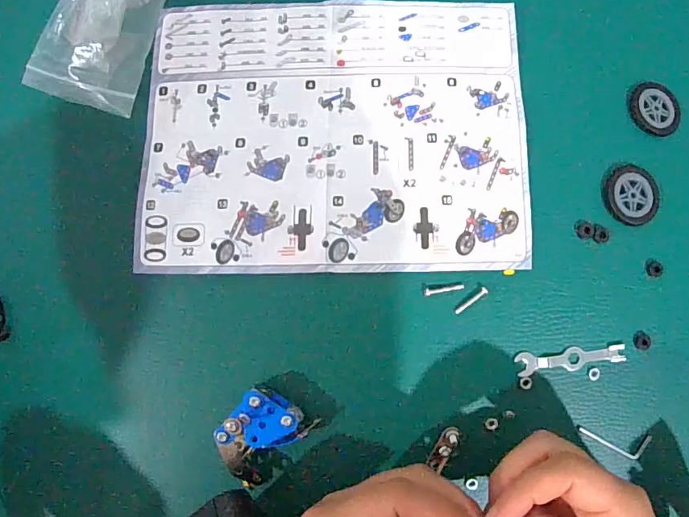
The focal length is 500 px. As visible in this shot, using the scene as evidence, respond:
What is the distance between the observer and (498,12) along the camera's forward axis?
10.84 inches

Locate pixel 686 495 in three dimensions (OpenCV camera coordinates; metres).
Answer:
(0.220, 0.164, 0.246)

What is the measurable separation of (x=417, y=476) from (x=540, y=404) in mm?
102

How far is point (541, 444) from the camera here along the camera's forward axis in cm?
20.3

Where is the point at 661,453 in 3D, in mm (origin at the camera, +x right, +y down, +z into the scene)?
(195, 128, 250)

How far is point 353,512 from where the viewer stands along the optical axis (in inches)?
7.30

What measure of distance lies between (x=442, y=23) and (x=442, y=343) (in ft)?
0.64

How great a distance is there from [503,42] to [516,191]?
0.10 meters

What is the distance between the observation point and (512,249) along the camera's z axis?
10.41 inches

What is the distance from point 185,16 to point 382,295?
0.702 ft

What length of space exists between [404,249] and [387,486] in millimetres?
129

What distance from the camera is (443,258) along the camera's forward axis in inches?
10.54

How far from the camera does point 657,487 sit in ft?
0.82

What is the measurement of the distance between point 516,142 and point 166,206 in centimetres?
20.8

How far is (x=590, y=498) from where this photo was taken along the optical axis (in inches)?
6.75

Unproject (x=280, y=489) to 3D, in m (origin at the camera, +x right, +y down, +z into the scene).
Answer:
(-0.041, 0.135, 0.270)

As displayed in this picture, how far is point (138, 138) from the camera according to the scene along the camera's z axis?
28.6 cm

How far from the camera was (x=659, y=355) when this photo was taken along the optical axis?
10.04 inches
